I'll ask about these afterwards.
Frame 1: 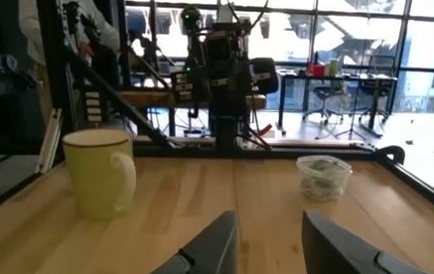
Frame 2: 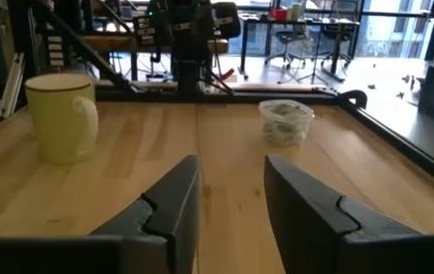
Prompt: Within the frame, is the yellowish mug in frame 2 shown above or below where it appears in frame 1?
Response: Above

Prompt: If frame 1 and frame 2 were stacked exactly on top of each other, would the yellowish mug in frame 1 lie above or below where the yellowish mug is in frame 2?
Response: Below

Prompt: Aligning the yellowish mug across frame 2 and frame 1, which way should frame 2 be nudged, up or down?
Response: Down

